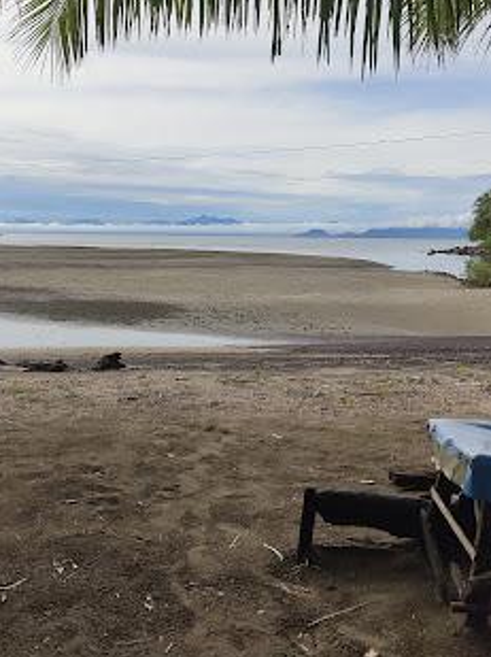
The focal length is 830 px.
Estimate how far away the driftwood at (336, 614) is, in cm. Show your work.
Opposite edges: (303, 626), (368, 603)
Actual size ≈ 30.8 cm
Size in pixels = √((368 − 303)² + (626 − 603)²) = 69 px
Depth = focal length × actual size / size in pixels = 830 × 30.8 / 69 = 370.5 cm
